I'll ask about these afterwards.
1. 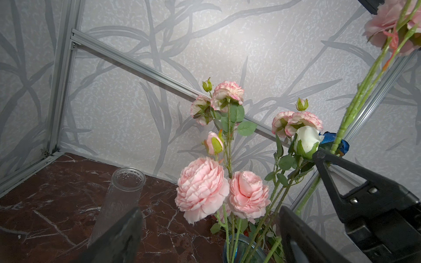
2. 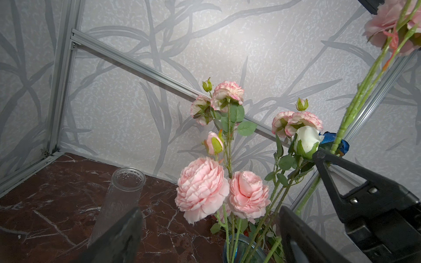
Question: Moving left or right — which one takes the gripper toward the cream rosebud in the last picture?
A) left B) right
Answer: B

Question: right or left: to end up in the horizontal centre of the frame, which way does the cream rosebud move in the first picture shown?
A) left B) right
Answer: A

